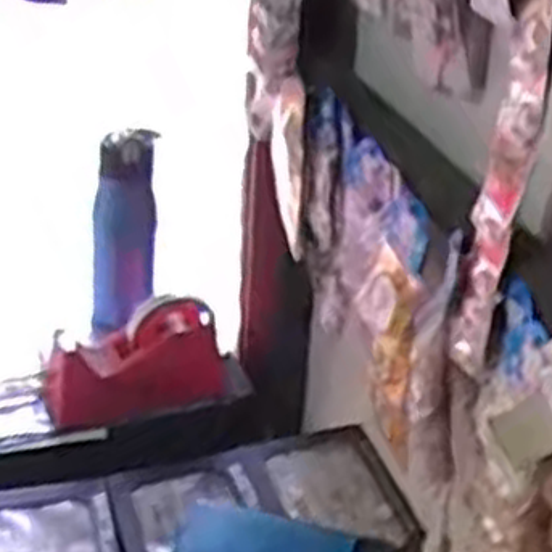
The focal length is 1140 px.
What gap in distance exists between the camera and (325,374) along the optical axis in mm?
995

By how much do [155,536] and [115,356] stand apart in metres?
0.192

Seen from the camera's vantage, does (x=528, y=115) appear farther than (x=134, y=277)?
No

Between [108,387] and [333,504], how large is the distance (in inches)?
9.37

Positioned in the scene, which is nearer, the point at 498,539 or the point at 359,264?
the point at 498,539

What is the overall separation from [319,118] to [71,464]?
0.383 m

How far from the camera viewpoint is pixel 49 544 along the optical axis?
89.5cm

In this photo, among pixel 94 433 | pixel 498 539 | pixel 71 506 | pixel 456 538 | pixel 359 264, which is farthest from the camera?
pixel 94 433

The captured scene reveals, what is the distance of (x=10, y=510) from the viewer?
931 mm

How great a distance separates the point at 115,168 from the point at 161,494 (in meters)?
0.313

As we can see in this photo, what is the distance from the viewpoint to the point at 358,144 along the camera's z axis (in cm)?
79.8

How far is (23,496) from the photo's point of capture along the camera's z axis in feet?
3.117

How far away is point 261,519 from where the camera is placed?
917mm

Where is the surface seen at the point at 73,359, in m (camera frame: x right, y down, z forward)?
(-0.184, 0.076, 1.037)

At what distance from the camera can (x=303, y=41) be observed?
2.859 feet

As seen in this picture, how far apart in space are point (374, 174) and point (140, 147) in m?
0.361

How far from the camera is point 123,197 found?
1.124 m

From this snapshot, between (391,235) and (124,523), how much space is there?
1.124 ft

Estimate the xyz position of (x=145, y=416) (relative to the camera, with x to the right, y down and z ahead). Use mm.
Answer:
(-121, 130, 1065)

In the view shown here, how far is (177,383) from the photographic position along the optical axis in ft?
3.522

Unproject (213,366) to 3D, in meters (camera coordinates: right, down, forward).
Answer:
(-0.059, 0.085, 1.084)

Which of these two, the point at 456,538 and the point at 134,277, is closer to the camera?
the point at 456,538

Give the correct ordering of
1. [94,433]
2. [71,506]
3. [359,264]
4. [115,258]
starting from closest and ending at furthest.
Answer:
1. [359,264]
2. [71,506]
3. [94,433]
4. [115,258]
